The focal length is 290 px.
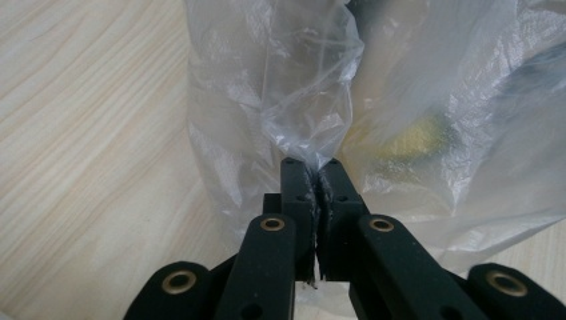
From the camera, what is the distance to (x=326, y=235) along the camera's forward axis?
8.2cm

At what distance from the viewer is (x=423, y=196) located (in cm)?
18.0

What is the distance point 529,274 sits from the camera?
16.9cm

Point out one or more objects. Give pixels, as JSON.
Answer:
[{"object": "film", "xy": [303, 126]}]

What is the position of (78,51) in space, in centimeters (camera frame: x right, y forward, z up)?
(-14.5, 20.3, 7.7)

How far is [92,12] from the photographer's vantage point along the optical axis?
21.8cm

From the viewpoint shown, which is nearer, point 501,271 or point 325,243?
point 501,271

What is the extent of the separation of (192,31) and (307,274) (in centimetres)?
19.7

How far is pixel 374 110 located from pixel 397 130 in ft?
0.066

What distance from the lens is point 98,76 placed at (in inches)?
7.73

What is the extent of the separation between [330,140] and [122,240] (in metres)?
0.125

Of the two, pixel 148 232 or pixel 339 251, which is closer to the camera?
pixel 339 251

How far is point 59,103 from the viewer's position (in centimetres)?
18.6

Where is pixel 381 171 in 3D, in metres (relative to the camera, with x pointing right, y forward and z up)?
(0.062, 0.182, -0.007)

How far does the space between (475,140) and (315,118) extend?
0.430 ft

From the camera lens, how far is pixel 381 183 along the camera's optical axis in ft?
0.590

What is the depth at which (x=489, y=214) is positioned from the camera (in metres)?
0.182

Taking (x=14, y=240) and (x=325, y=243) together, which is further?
(x=14, y=240)
